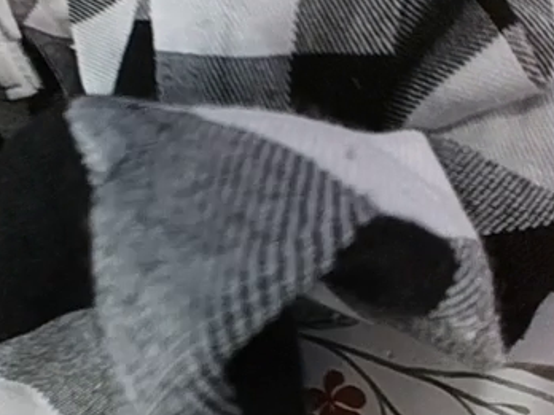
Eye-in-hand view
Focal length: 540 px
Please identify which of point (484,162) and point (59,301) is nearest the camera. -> point (59,301)
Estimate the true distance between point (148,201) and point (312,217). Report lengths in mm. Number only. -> 19
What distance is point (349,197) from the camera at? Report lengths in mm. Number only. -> 65
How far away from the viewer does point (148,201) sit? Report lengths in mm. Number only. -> 62
